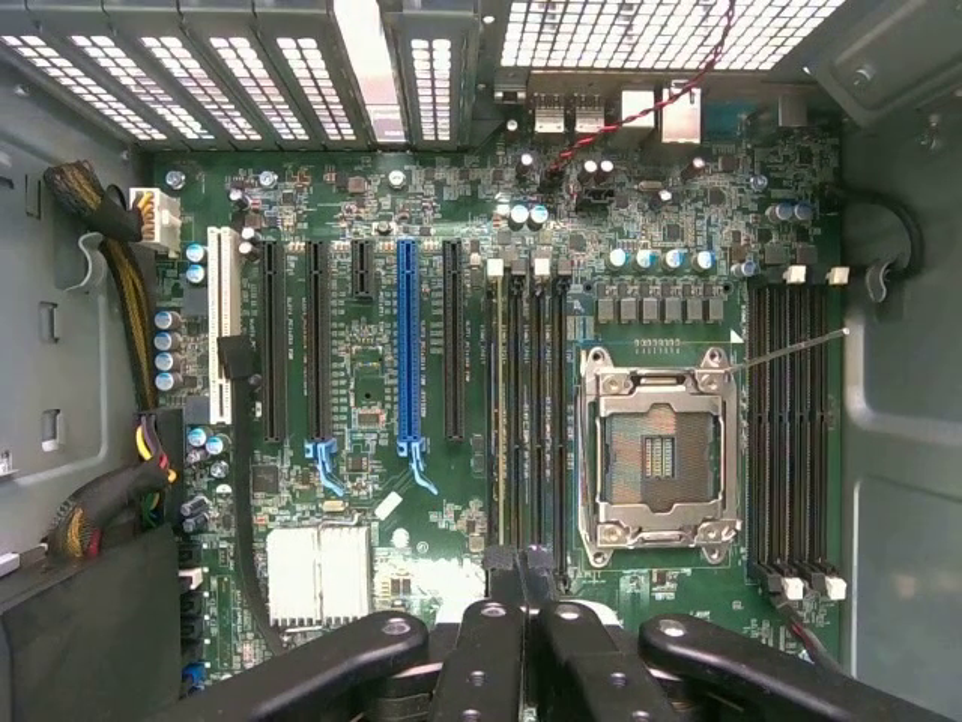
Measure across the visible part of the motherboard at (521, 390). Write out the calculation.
True size ≈ 31.4 cm
Opposite edges: (176, 406), (841, 376)
Size in pixels = sqrt((841 - 176)^2 + (406 - 376)^2) = 666 px
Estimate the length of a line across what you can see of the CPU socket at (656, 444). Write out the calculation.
True size ≈ 8.3 cm
Opposite edges: (655, 369), (659, 546)
Size in pixels = sqrt((659 - 655)^2 + (546 - 369)^2) = 177 px
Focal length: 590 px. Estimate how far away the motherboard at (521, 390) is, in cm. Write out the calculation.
Depth = focal length * true size / size in pixels = 590 * 31.4 / 666 = 27.8 cm
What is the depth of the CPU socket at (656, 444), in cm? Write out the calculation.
Depth = focal length * true size / size in pixels = 590 * 8.3 / 177 = 27.7 cm
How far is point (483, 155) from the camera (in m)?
0.28
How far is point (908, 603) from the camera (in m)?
0.25
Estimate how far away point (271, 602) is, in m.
0.26
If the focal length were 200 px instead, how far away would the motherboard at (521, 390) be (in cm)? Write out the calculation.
Depth = focal length * true size / size in pixels = 200 * 31.4 / 666 = 9.4 cm
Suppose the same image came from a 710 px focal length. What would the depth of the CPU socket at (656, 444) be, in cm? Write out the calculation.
Depth = focal length * true size / size in pixels = 710 * 8.3 / 177 = 33.3 cm
